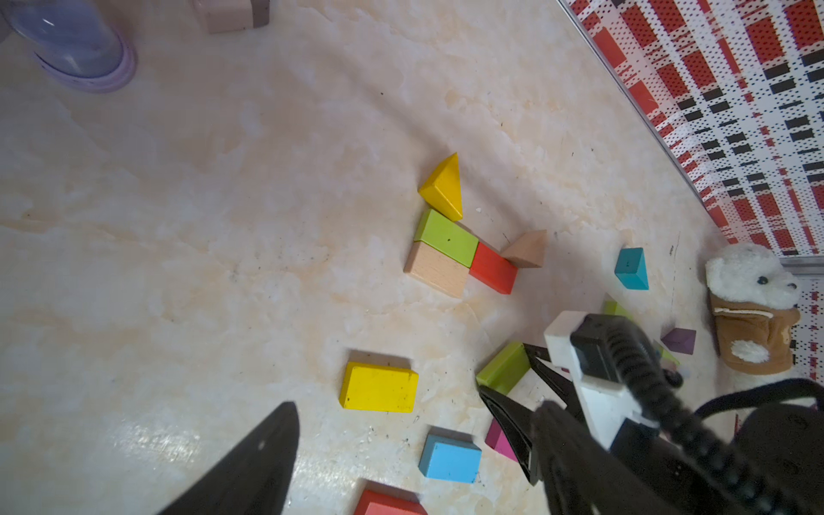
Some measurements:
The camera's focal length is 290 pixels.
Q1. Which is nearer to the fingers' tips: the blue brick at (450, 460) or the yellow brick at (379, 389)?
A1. yellow brick

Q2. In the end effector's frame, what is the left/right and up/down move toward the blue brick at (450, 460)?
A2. right by 31 mm; down by 184 mm

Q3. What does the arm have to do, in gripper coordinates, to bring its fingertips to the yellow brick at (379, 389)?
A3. left by 30 mm; down by 106 mm; forward by 98 mm

